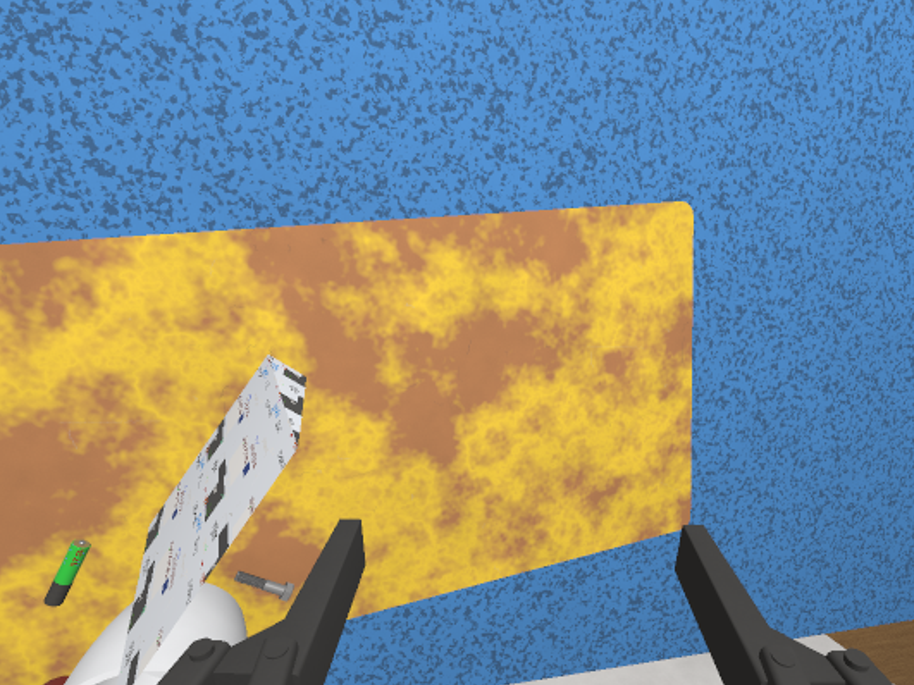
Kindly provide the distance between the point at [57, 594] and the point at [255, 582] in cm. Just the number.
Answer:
11.7
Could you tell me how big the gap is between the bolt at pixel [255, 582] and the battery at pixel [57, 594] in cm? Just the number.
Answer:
9.0
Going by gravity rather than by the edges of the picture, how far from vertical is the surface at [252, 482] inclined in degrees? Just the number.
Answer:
10
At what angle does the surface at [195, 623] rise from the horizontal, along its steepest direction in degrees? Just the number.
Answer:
87
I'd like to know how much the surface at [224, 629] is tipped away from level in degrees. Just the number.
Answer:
86
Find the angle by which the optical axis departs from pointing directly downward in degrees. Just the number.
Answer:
16
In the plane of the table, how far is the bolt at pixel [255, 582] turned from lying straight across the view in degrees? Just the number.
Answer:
31
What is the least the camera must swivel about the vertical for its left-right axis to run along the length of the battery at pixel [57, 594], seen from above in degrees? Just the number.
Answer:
62
